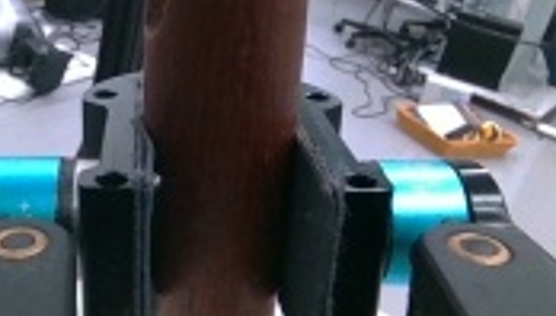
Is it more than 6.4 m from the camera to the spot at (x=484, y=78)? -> No
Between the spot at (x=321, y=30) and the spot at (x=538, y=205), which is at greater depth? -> The spot at (x=321, y=30) is more distant.
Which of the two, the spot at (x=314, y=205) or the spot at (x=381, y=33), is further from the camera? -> Farther: the spot at (x=381, y=33)
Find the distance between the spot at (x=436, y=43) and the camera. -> Around 3.91 m.
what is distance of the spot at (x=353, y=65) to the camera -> Depth: 3.69 m.
